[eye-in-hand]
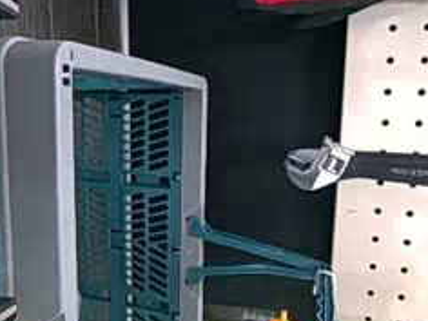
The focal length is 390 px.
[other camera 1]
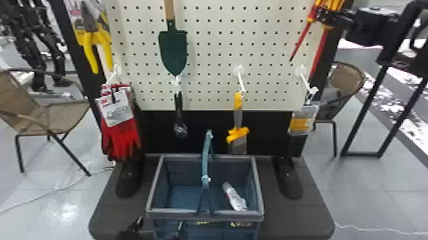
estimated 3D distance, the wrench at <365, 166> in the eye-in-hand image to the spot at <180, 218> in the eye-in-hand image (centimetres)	16
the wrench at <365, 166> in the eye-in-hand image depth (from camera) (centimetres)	31
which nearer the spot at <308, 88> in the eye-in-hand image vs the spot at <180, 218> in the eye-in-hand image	spot at <180, 218> in the eye-in-hand image
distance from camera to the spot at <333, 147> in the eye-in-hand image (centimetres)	31
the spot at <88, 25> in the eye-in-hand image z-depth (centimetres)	42
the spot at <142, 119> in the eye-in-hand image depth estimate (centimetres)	34
